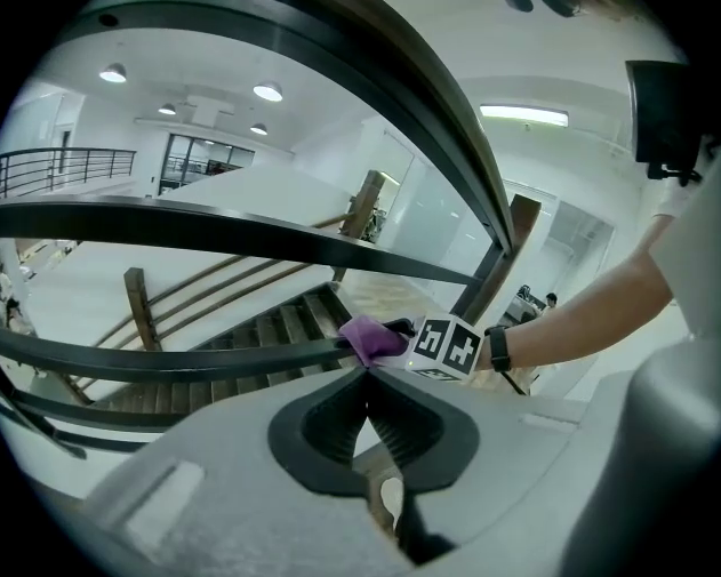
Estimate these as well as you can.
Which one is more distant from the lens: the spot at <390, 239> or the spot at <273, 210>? The spot at <390, 239>
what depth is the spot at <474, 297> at 0.61 m
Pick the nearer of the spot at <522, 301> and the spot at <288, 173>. The spot at <288, 173>
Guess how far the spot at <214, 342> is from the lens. 1.39 m
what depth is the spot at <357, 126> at 2.10 m
